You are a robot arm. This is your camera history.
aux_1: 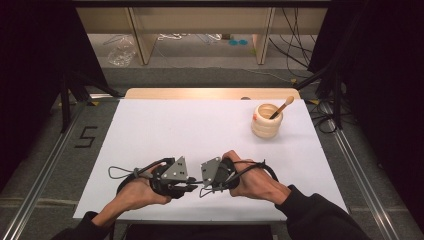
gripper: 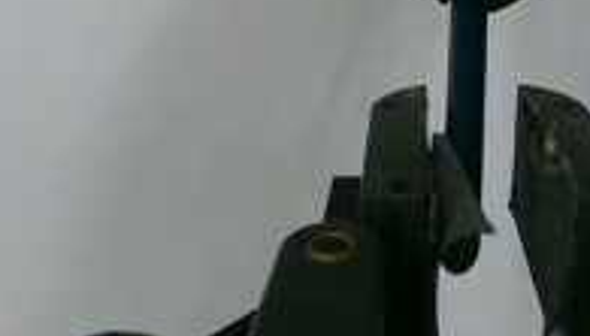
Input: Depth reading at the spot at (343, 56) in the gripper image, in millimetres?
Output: Somewhere near 236 mm.
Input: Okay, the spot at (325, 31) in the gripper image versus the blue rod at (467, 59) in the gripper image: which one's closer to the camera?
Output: The blue rod at (467, 59) in the gripper image is closer.
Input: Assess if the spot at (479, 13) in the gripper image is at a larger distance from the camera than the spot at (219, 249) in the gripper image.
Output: No
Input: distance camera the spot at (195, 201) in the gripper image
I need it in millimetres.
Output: Looks like 236 mm.
